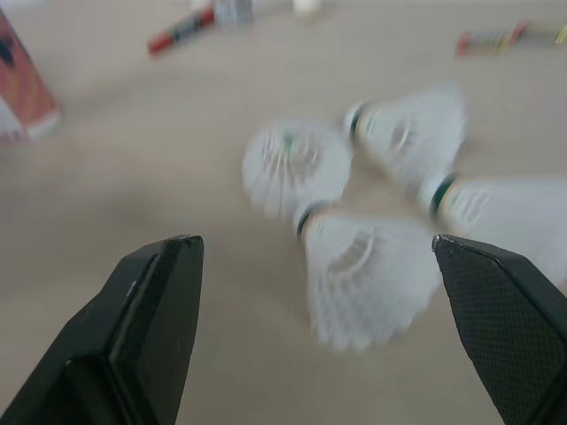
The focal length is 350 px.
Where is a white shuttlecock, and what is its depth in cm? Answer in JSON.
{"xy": [296, 163], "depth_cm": 20.6}
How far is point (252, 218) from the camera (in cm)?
20.9
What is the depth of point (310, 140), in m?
0.210
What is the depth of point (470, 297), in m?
0.082
